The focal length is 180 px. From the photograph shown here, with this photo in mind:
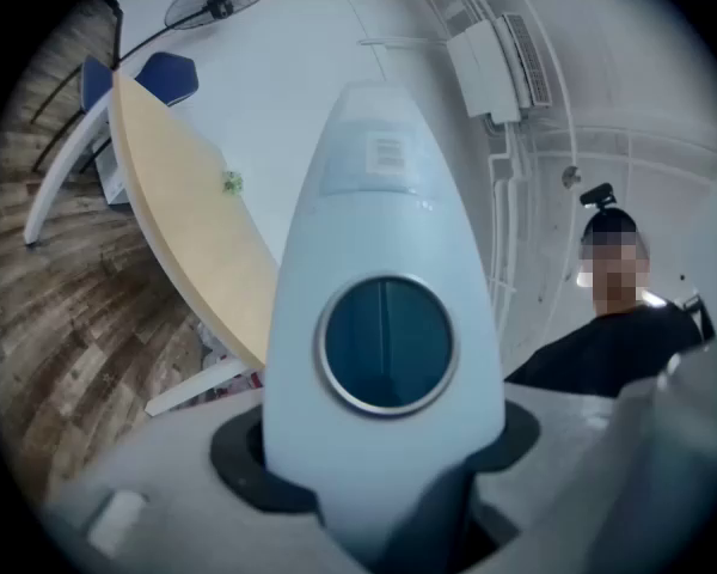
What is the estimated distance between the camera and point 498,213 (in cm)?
170.4

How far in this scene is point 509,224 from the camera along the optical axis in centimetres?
166.7

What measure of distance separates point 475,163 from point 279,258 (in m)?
2.55

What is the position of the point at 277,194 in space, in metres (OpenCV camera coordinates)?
(-0.592, -0.674, 1.186)

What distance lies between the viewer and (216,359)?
1.15 meters

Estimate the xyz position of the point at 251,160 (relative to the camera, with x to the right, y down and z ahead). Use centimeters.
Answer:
(-76.2, -88.5, 103.2)

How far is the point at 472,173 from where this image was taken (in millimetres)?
1838

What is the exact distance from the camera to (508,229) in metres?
1.71

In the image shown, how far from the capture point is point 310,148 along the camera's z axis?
3.744ft

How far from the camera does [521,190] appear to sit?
4.756 ft

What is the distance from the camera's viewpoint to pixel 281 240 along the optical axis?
4.315ft

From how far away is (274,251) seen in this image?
4.340 ft

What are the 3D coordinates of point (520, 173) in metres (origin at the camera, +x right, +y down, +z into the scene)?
(1.802, -1.304, 1.392)
